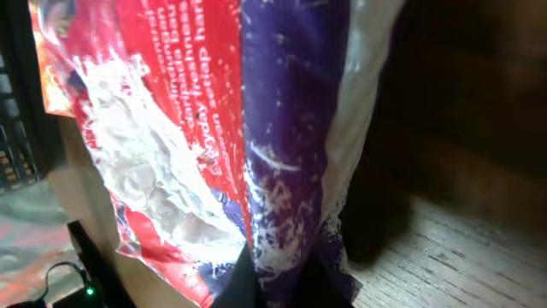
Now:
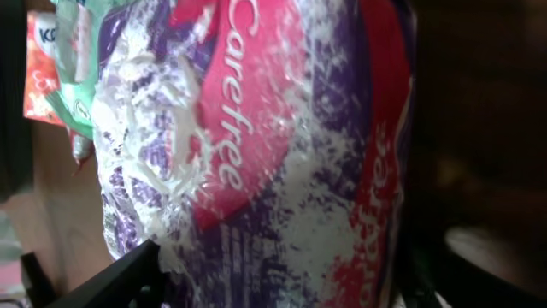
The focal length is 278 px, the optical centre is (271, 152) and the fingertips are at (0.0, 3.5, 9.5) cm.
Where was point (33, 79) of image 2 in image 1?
[48, 75]
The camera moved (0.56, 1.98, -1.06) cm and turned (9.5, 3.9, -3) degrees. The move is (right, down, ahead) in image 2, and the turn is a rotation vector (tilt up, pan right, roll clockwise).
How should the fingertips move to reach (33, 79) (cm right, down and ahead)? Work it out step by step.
Match in image 1: (48, 75)
Lens distortion: small
Without the rotation = (48, 75) rotated by (-9.5, -3.9, 3) degrees = (27, 108)
Shift in y = 108 - 79 = 29 px
Pixels from centre = 108 - 152 = -44 px
Depth = (focal length * move down - pixels from centre * move ahead) / shift = (278 * 1.98 - (-44) * (-1.06)) / 29 = (550.44 - 46.64) / 29 = 503.8 / 29 = 17.4 cm
Right of the camera ≈ -15.1 cm
Down from the camera ≈ -4.6 cm
From the fingertips = (right, down, depth) - fingertips = (-15.1, -4.6, 17.4) - (0.0, 3.5, 9.5) = (-15.1, -8.1, 7.9) cm
If I closed now, would that point be between the fingertips? no
